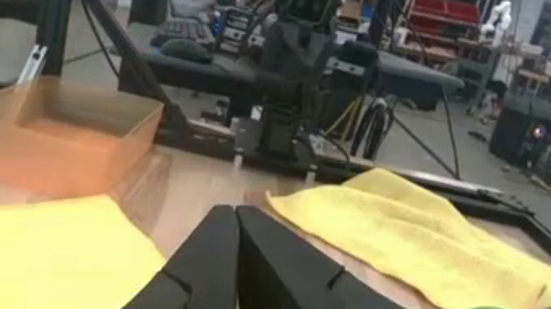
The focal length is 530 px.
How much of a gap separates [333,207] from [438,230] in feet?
0.418

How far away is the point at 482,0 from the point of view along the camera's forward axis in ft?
15.572

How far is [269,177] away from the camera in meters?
0.762

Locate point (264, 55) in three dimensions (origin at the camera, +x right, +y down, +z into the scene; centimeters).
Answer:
(-1.4, -11.3, 60.6)

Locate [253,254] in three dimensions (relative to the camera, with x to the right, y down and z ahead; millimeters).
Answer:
(-4, 16, 85)

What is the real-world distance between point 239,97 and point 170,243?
2.221ft

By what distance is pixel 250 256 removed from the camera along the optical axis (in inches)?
3.38

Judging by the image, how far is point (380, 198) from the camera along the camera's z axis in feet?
2.391

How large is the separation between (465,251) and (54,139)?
461mm

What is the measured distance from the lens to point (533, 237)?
31.27 inches

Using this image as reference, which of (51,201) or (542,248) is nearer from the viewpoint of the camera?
(51,201)

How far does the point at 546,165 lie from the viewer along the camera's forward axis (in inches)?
190.51

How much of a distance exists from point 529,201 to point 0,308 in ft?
13.928

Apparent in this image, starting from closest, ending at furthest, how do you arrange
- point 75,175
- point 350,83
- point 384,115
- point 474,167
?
1. point 75,175
2. point 350,83
3. point 384,115
4. point 474,167

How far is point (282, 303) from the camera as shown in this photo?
7.2 centimetres

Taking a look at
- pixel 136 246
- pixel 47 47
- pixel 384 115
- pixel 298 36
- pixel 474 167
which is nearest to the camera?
pixel 136 246

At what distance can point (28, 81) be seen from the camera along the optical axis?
2.241 feet

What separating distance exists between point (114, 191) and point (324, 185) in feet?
1.079

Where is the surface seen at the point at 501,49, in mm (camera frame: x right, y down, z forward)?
(1874, -899, 4807)

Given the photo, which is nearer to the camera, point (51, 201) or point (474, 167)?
point (51, 201)

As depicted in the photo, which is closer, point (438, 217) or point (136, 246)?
point (136, 246)

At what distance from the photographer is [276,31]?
1.941 feet

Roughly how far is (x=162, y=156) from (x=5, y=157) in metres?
0.247
